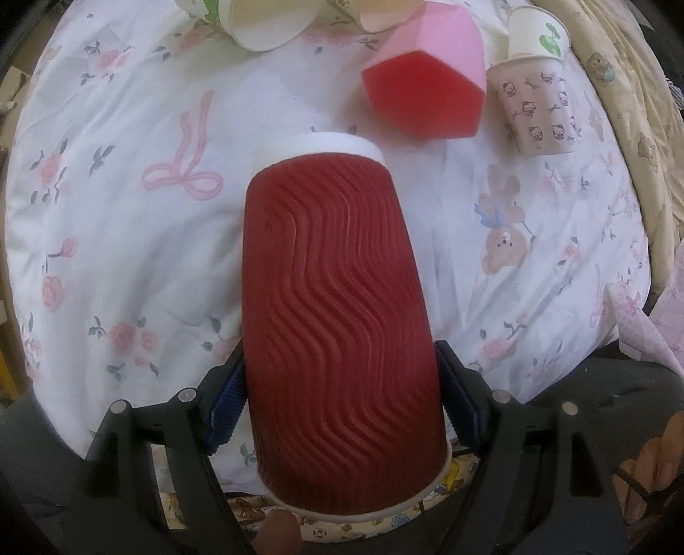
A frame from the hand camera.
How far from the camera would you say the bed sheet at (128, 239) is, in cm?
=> 10.5 cm.
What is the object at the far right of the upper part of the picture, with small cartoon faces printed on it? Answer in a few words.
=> A pink patterned paper cup
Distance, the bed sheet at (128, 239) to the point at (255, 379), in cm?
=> 10.5 cm.
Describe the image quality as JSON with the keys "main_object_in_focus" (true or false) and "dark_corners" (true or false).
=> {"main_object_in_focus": true, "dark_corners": true}
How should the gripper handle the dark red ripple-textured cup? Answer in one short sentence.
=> Hold it gently by its sides so the paper wall doesn't get crushed.
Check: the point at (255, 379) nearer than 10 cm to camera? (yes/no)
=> Yes.
